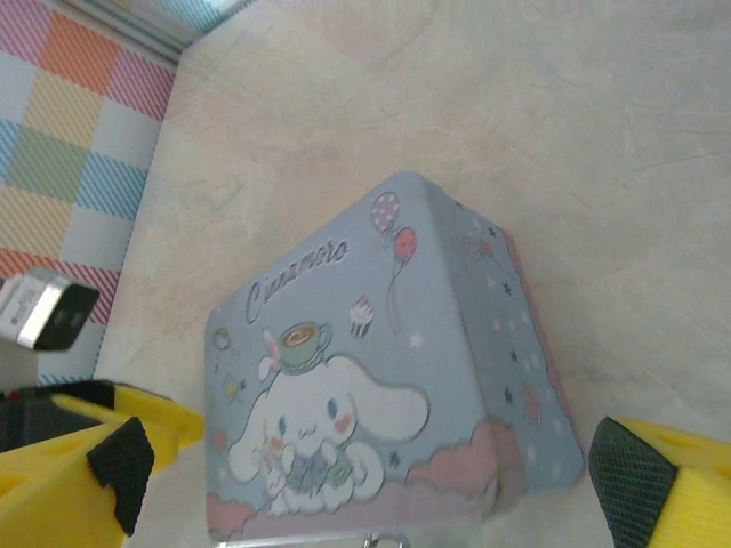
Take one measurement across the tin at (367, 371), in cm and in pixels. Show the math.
Real size: about 18.3 cm
Edge pixels: (205, 427), (534, 314)
Apparent size = sqrt((534 - 205)^2 + (427 - 314)^2) = 348 px
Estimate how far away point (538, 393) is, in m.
0.171
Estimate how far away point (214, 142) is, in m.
0.527
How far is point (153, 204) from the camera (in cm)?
63.7
